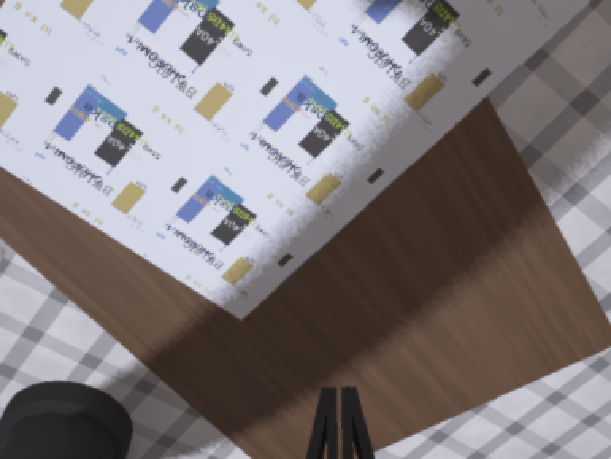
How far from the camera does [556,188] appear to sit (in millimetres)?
368

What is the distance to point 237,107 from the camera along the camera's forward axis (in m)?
0.340

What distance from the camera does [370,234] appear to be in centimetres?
38.5

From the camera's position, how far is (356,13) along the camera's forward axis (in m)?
0.313

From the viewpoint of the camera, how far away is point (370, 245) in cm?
38.9

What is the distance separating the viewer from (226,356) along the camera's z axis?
17.31 inches

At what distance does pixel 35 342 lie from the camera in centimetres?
43.3

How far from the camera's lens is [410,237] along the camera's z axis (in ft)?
1.267

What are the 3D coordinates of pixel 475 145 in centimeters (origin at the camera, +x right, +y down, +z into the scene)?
(9.5, -4.7, 35.2)

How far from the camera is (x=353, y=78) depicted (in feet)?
1.087
